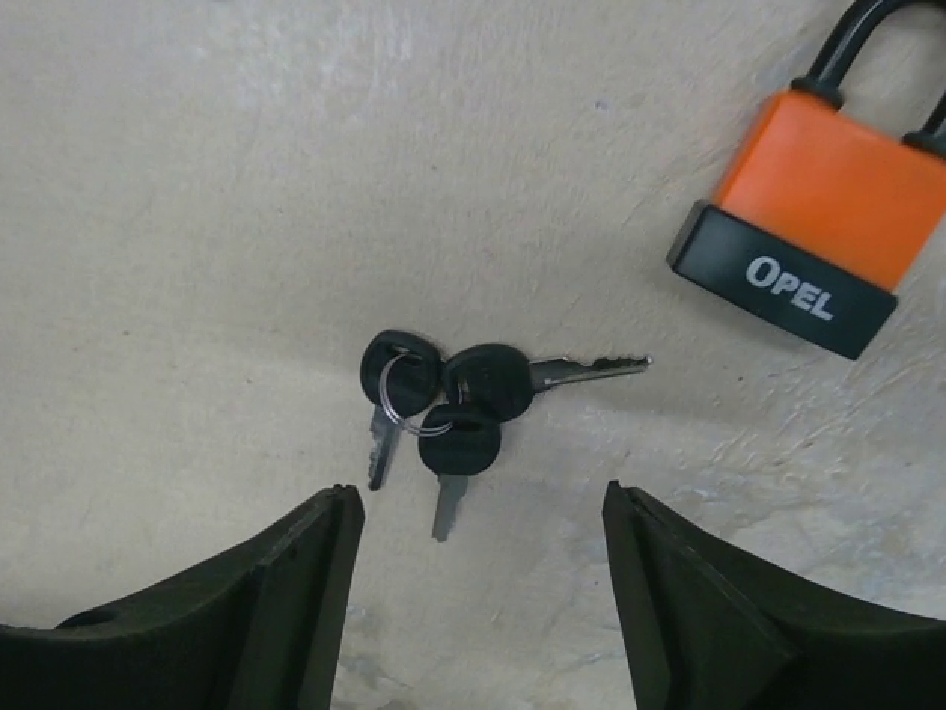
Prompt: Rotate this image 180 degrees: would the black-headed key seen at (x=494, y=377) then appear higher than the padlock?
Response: yes

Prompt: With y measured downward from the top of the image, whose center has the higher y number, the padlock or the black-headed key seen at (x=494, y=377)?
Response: the black-headed key

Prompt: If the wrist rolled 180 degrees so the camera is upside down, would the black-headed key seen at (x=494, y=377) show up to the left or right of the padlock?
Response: right

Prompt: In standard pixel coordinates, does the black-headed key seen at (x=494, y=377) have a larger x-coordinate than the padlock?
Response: no

